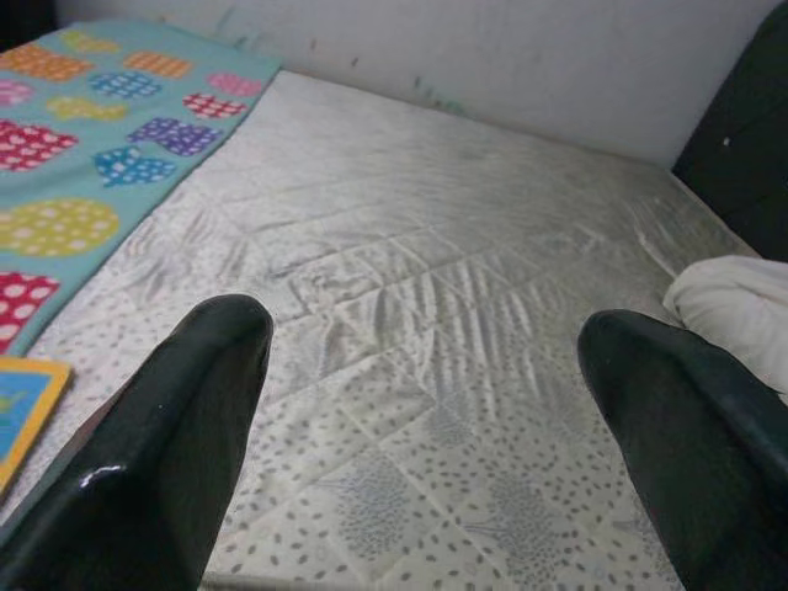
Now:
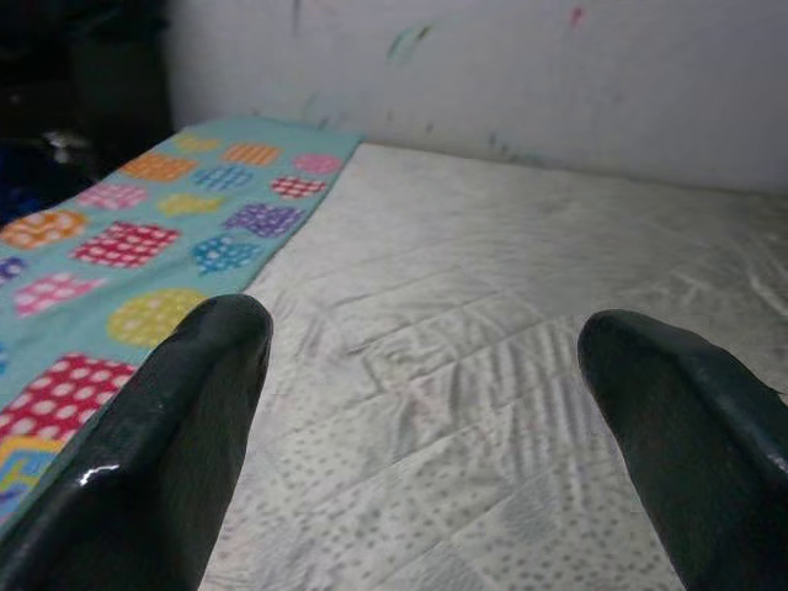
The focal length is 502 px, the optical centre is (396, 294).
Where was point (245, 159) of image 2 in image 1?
[152, 69]
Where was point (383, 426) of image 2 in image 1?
[310, 345]
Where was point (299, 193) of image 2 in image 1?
[215, 113]
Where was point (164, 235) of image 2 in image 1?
[57, 140]
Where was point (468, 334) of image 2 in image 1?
[393, 264]
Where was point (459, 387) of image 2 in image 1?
[384, 312]
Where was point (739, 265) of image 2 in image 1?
[630, 222]
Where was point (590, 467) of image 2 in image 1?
[502, 384]
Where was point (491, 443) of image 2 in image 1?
[414, 363]
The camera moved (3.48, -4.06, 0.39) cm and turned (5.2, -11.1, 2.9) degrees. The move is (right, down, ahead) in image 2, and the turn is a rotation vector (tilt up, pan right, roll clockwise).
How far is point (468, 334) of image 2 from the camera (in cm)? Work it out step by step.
Match in image 1: (393, 264)
Lens distortion: small
With the camera's turn undone = (393, 264) rotated by (-5.2, 11.1, -2.9) degrees = (491, 307)
Shift in y = 307 − 334 = -27 px
Pixels from centre = 307 − 294 = 13 px
Depth = (focal length × move down − pixels from centre × move ahead) / shift = (502 × (-4.06) − 13 × 0.39) / (-27) = (-2038.12 − 5.07) / (-27) = -2043.19 / (-27) = 75.7 cm
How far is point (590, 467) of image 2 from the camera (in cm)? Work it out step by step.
Match in image 1: (502, 384)
Lens distortion: small
With the camera's turn undone = (502, 384) rotated by (-5.2, 11.1, -2.9) degrees = (619, 431)
Shift in y = 431 − 467 = -36 px
Pixels from centre = 431 − 294 = 137 px
Depth = (focal length × move down − pixels from centre × move ahead) / shift = (502 × (-4.06) − 137 × 0.39) / (-36) = (-2038.12 − 53.43) / (-36) = -2091.55 / (-36) = 58.1 cm
